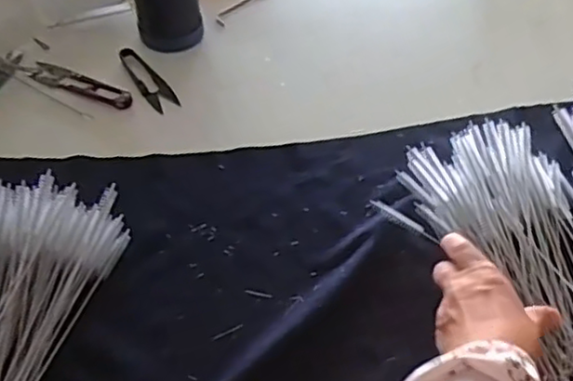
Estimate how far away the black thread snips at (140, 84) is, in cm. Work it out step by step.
Edges: (129, 48), (175, 105)
True size ≈ 7.5 cm
Size in pixels = √((175 - 129)² + (105 - 48)²) = 73 px
Focal length ≈ 650 px
Depth = focal length × true size / size in pixels = 650 × 7.5 / 73 = 66.8 cm
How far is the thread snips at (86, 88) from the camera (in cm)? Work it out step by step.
Edges: (32, 68), (132, 101)
True size ≈ 10.6 cm
Size in pixels = √((132 - 32)² + (101 - 68)²) = 105 px
Depth = focal length × true size / size in pixels = 650 × 10.6 / 105 = 65.6 cm
